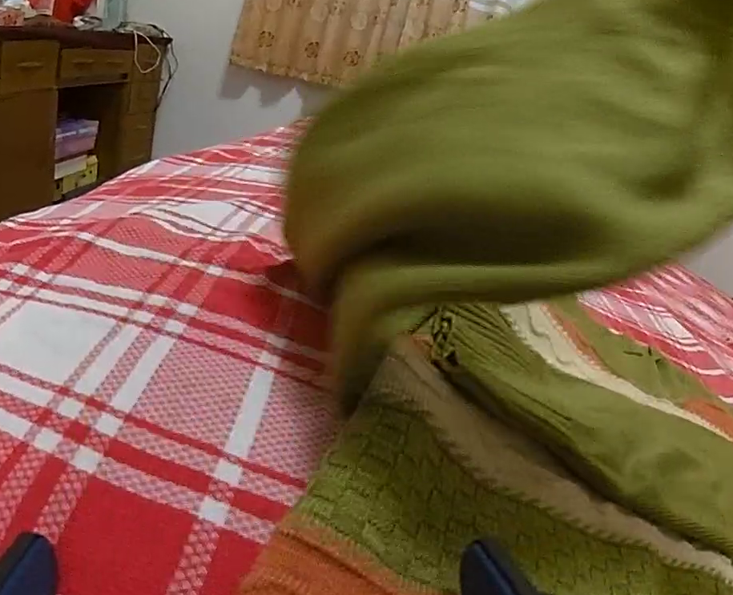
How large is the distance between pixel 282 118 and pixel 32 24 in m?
1.153

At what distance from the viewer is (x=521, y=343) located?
0.238m

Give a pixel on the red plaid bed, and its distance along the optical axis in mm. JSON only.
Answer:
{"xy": [29, 376], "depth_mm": 124}

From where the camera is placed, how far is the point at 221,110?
202.9cm

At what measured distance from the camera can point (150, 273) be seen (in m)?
0.201

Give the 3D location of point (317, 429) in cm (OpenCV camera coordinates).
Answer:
(-1.5, 4.1, 14.7)

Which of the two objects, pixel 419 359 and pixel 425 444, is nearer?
pixel 425 444

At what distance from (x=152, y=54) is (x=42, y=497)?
6.940 ft

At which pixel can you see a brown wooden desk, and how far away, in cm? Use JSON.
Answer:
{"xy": [13, 112], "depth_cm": 106.9}

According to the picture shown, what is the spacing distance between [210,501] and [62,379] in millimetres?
63

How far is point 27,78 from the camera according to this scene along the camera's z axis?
3.516 feet

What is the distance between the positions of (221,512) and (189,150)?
2245 mm

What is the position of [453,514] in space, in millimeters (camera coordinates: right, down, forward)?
(27, 59, 127)

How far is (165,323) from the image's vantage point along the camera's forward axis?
16.9cm

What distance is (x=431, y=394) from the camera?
157mm

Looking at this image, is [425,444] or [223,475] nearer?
[223,475]

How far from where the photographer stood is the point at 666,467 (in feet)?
0.602

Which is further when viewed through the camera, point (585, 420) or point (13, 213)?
point (13, 213)

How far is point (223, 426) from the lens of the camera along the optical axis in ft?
0.441

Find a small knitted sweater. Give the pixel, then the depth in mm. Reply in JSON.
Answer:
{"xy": [656, 583], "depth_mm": 131}
